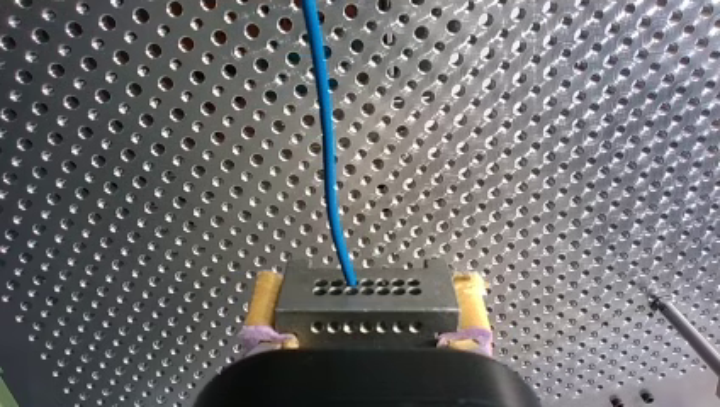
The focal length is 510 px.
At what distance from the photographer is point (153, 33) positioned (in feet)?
0.990

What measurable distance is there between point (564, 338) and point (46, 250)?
418 millimetres

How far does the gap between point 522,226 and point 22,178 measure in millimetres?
350

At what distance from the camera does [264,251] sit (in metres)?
0.381

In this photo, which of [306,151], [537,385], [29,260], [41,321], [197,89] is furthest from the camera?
[537,385]

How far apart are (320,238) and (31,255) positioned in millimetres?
205

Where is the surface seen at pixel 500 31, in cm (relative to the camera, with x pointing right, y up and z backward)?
(8.5, 11.5, -31.7)

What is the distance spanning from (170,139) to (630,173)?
0.323 m

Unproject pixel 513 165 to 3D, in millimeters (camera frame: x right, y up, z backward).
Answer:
(107, 37, -363)

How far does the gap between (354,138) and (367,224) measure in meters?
0.068

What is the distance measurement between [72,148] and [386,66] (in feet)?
0.685

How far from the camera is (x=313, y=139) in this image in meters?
0.341

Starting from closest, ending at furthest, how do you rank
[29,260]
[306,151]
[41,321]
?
[306,151]
[29,260]
[41,321]

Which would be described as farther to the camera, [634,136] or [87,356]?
[87,356]

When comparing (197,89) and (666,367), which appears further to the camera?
(666,367)

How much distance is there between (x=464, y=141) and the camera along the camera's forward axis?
1.151ft

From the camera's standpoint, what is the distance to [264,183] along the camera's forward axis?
0.359 metres

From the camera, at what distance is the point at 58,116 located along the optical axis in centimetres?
32.1

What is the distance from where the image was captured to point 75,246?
36.8 cm

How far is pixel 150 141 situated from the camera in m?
0.333

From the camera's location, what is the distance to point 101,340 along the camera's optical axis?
408mm

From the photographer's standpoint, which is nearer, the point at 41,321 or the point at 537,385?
the point at 41,321

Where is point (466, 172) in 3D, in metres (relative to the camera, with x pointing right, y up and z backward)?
(0.075, 0.033, -0.368)
